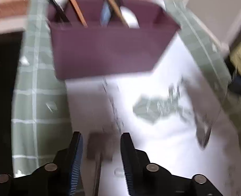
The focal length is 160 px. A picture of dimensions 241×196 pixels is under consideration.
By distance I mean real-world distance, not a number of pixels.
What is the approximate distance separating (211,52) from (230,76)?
7.8 centimetres

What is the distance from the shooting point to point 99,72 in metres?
0.24

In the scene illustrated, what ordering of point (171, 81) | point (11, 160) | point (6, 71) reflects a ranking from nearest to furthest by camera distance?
point (11, 160), point (6, 71), point (171, 81)

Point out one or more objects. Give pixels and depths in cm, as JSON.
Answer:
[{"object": "small dark spatula", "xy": [96, 168], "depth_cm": 18.0}]

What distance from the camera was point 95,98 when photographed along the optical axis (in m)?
0.24

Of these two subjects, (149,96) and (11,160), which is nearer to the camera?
(11,160)

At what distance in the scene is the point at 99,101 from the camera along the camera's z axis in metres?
0.23

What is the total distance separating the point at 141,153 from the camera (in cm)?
9.6

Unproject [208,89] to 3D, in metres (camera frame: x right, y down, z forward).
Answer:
(0.193, -0.018, 0.318)

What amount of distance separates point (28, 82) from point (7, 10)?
0.801 ft

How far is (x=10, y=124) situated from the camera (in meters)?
0.17

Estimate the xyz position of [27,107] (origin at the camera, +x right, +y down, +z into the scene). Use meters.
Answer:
(-0.124, 0.014, 0.192)

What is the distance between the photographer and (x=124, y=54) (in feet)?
0.74

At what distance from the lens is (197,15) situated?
411 millimetres

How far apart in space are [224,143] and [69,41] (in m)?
0.30

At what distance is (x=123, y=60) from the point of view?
0.24m

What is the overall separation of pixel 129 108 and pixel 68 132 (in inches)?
3.71

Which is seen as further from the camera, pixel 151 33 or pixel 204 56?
pixel 204 56
